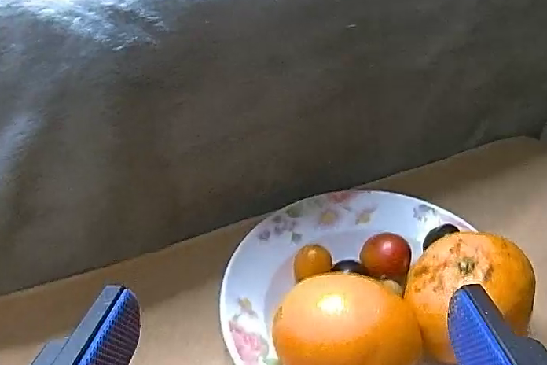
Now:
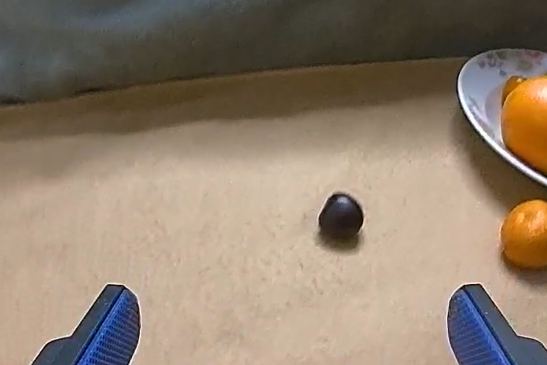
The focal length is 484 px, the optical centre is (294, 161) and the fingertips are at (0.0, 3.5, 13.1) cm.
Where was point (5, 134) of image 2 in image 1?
out of view
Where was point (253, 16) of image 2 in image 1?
out of view
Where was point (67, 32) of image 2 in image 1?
out of view
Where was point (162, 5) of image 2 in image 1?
out of view
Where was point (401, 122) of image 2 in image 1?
[164, 333]
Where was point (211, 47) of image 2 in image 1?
out of view
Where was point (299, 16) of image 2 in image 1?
[21, 242]
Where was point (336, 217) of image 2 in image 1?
out of view
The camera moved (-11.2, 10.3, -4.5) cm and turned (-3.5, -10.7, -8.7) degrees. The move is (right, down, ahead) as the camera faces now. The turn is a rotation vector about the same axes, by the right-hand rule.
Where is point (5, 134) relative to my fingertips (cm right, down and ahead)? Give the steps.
In image 1: out of view, so can't triangulate
Depth by eye ≈ 29.4 cm
Right of the camera ≈ -20.2 cm
Down from the camera ≈ -1.9 cm
Offset = (right, down, depth) − fingertips = (-20.2, -1.9, 29.4) − (0.0, 3.5, 13.1) = (-20.2, -5.4, 16.3) cm
If I closed now, would that point be between the fingertips? no
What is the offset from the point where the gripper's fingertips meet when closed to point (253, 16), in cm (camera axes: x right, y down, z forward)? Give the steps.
In image 1: out of view, so can't triangulate
Depth by eye ≈ 29.6 cm
Right of the camera ≈ -2.6 cm
Down from the camera ≈ -9.2 cm
Offset = (right, down, depth) − fingertips = (-2.6, -9.2, 29.6) − (0.0, 3.5, 13.1) = (-2.6, -12.7, 16.5) cm
If I closed now, would that point be between the fingertips? no
